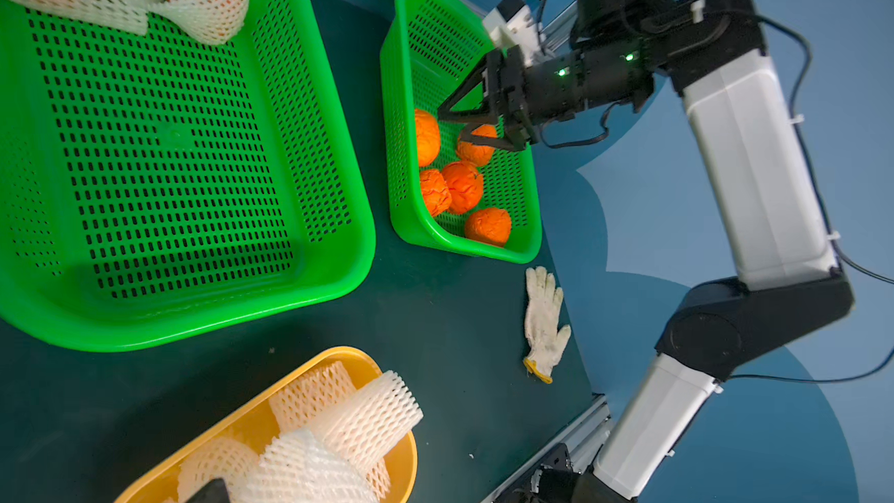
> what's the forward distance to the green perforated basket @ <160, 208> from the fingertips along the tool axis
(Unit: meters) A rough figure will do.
0.24 m.
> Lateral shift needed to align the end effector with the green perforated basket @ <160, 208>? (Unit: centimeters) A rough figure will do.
Left 22 cm.
